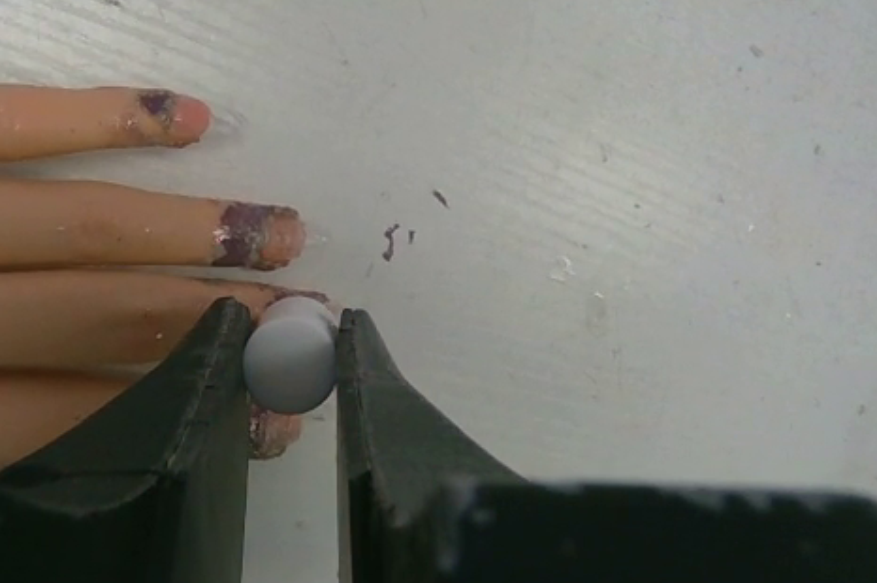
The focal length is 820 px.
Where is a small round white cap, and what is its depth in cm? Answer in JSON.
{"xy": [290, 360], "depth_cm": 12.7}
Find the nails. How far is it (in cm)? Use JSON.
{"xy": [251, 234], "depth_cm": 16.6}
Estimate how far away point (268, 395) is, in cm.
12.8
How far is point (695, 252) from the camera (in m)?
0.220
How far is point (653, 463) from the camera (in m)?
0.224
